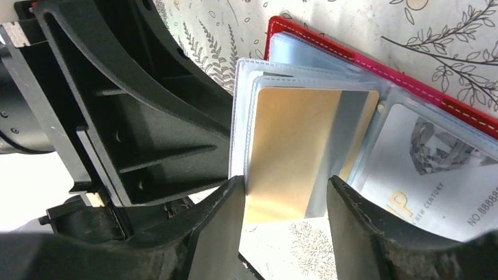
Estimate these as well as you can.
Is the pale grey VIP credit card past the 30 millimetres mark from the gripper's fingertips when measured in a straight line? Return a boolean. true
Is the red cover at column 489, row 125 outside the sphere of radius 40 millimetres centered on the gripper fingertips? Return a boolean. true
